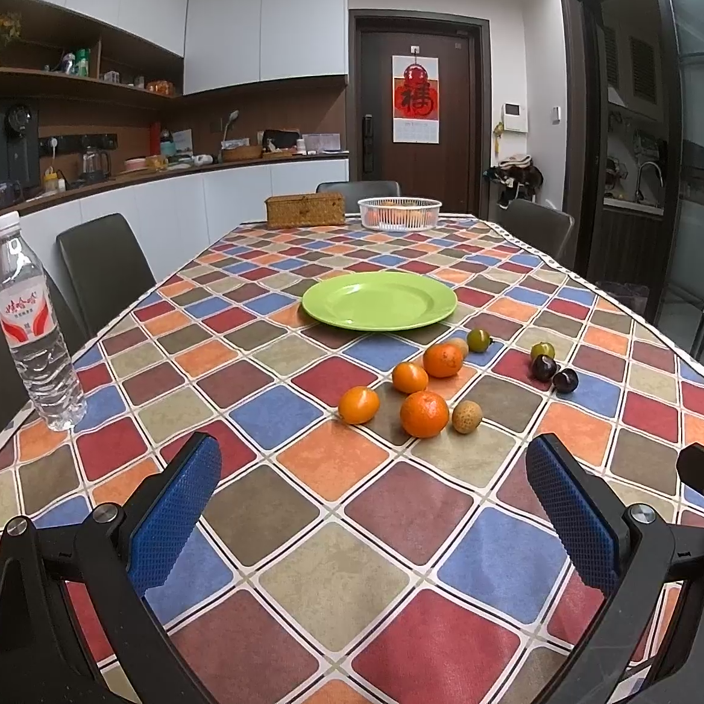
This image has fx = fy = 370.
Query: If you listed the objects in the order a Hebrew reader scans a line, which comes last, the yellow-green fruit located at (542, 349) or the long worktop located at (187, 172)?
Result: the long worktop
Query: If the dark green fruit located at (478, 339) were pushed directly away from the centre of the photo, which way would it move in the image, right or left?
Result: right
Query: With x set to the long worktop located at (187, 172)'s center column, would img[:, :x] contain the smaller orange located at (359, 405)'s center?
Result: no
Query: If rows were numbered upward starting from the bottom edge, which of the yellow-green fruit located at (542, 349) or the long worktop located at (187, 172) would be in a lower-numbered row?
Result: the yellow-green fruit
Query: Seen by the camera, which item is not farther right, the yellow-green fruit located at (542, 349) or the smaller orange located at (359, 405)?
Result: the smaller orange
